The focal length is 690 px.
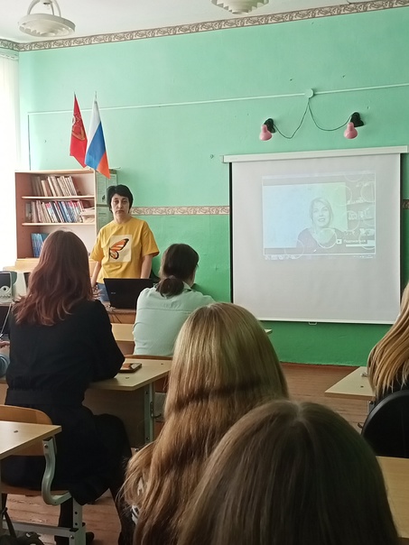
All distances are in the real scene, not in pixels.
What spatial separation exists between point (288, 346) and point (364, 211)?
1470mm

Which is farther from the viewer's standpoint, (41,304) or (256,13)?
(256,13)

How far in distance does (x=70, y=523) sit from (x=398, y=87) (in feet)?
15.4

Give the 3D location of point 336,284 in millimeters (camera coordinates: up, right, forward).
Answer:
(-112, 1207, 6336)

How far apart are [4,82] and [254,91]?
8.69ft

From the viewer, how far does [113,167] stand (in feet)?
23.2

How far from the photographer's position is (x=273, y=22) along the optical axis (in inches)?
252

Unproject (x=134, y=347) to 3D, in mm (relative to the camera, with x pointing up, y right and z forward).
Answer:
(-441, -412, 4047)

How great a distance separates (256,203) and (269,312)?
1.05 metres

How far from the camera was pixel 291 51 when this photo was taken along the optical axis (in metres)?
6.36

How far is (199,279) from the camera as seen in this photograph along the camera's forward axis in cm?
690

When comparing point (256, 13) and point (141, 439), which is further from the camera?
point (256, 13)

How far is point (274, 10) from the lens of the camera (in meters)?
6.29

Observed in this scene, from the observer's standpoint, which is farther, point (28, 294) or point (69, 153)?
point (69, 153)

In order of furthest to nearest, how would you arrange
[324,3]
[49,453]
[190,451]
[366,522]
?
[324,3] → [49,453] → [190,451] → [366,522]

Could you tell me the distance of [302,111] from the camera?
6344 millimetres

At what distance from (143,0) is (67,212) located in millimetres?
2222

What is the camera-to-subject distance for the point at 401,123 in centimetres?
602

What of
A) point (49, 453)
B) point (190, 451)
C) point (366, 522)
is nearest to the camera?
point (366, 522)

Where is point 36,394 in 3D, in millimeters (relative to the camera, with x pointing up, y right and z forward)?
(-467, -640, 2639)

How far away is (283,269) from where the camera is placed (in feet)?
21.4

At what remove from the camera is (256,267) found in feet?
21.7

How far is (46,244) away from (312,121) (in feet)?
13.6
